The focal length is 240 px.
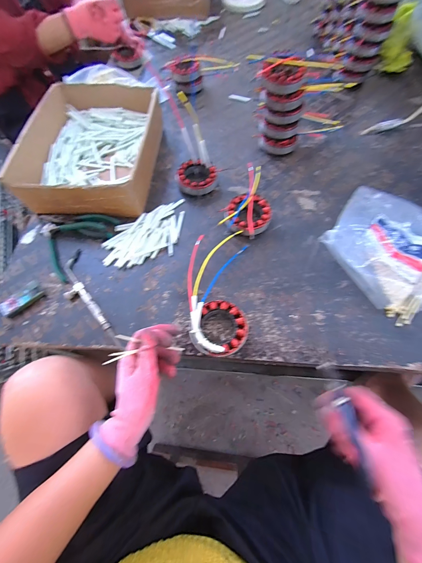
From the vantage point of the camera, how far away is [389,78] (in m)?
0.72

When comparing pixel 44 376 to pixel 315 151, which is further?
pixel 315 151

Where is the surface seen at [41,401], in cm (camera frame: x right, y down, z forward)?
(-22.4, 15.9, 32.0)

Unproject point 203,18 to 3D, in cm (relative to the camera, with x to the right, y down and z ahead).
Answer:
(-2.7, -94.0, 86.9)

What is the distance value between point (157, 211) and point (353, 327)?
0.42m

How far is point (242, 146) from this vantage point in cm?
59.9

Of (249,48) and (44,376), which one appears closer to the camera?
(44,376)

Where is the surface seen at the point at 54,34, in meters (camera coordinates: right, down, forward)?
(-0.411, -0.651, 0.641)

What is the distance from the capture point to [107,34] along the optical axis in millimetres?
654

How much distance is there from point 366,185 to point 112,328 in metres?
0.59

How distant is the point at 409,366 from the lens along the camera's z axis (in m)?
0.36

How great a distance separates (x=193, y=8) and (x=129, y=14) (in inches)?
9.03

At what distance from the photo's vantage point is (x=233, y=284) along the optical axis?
43.4 centimetres

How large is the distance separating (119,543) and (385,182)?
780 mm

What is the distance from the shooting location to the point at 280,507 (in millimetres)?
389

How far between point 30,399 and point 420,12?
1.26m

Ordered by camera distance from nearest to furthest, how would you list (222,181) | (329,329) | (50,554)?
1. (50,554)
2. (329,329)
3. (222,181)

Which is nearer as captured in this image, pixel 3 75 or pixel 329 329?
pixel 329 329

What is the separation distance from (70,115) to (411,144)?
0.82 metres

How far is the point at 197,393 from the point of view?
87.5 cm

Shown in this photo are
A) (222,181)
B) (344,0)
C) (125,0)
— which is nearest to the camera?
(222,181)

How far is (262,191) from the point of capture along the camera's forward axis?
523 millimetres

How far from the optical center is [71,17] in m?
0.62
